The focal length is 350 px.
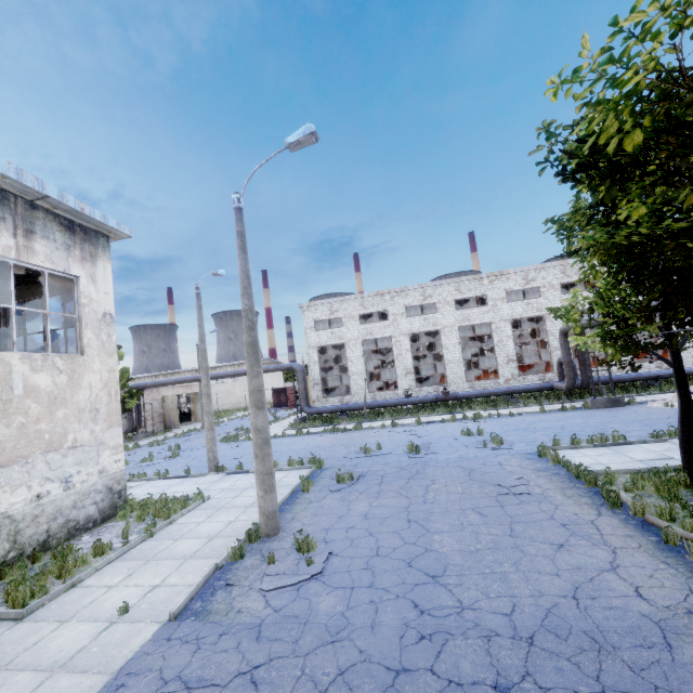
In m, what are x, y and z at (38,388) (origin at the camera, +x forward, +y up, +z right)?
(9.73, -1.17, -8.65)

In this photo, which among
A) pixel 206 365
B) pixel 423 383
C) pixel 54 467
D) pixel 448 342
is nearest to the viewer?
pixel 54 467

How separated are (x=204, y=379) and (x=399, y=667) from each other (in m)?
14.3

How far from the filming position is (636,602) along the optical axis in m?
4.97

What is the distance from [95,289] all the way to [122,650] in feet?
35.3

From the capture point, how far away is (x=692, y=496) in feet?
25.6

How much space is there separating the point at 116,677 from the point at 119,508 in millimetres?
8352

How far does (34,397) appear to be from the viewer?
377 inches

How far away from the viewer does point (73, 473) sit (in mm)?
10352

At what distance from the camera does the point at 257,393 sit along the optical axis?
8.87 m

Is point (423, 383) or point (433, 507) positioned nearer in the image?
point (433, 507)

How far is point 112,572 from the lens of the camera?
777 cm

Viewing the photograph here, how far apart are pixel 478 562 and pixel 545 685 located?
254 centimetres

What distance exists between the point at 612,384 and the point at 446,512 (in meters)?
17.6

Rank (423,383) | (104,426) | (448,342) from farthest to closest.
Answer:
(423,383), (448,342), (104,426)

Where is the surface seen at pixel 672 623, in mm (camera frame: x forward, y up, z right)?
(4535, -3621, 4273)

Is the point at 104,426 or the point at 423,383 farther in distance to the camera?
the point at 423,383

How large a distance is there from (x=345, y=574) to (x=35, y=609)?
19.6 feet

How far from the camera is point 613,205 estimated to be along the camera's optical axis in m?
5.17

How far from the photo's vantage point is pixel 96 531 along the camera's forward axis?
10414mm

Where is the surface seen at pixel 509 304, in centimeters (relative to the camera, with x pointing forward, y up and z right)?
(3108, 374, 1462)

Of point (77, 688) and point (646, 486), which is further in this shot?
point (646, 486)

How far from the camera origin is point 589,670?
4.01 m
